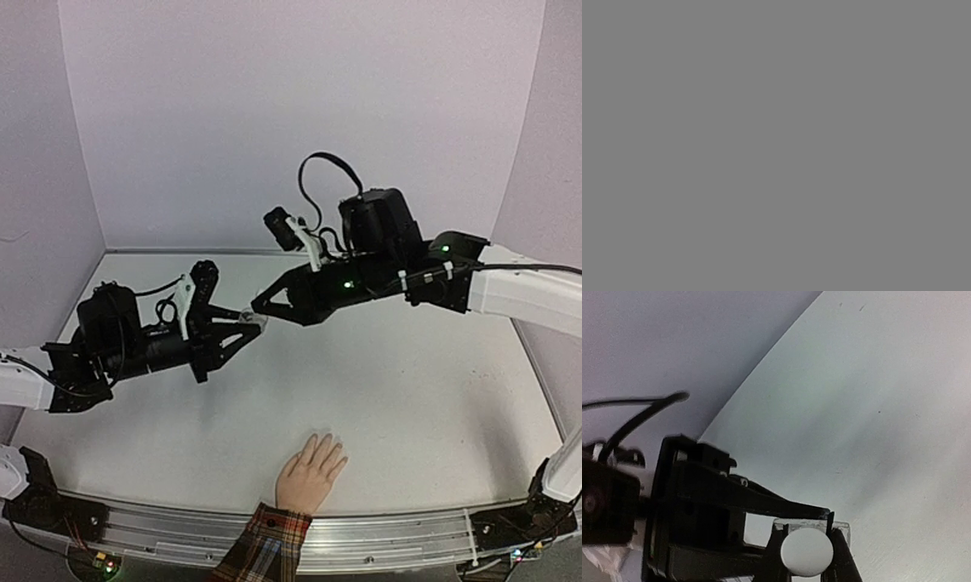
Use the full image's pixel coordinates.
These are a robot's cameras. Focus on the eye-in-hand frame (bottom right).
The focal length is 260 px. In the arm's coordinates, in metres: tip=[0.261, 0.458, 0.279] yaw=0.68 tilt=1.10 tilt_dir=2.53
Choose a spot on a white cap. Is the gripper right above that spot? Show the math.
White cap: pixel (806, 552)
Where the gripper would land: (908, 541)
Gap right in the image ≈ 0.009 m, ignoring height (the point only appears left of the landing spot because of the viewpoint)
Gap up in the image ≈ -0.006 m
Image right, in the arm's axes = (cos(yaw), sin(yaw)) = (cos(0.68), sin(0.68)) = (0.778, 0.629)
Image up, in the arm's axes = (-sin(yaw), cos(yaw)) = (-0.629, 0.778)
Move = gap right × image right + gap up × image up = 0.009 × (0.778, 0.629) + (-0.006) × (-0.629, 0.778) = (0.011, 0.001) m
New position = tip + move = (0.261, 0.458) + (0.011, 0.001) = (0.272, 0.459) m
Distance to move = √(0.011² + 0.001²) = 0.011 m
Lined up (within 0.02 m)? 0.011 < 0.02, so yes
